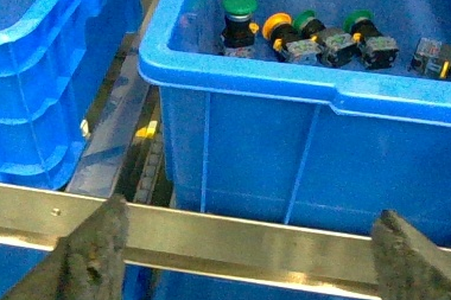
[request] To have my jaws aim straight at the metal rail at <245, 244>, which way in my camera view: up or down?
[reply] Down.
[request] what's the forward distance to the metal rail at <245, 244> from the fingertips along the approach axis
Measure in mm.
[reply] 184mm.
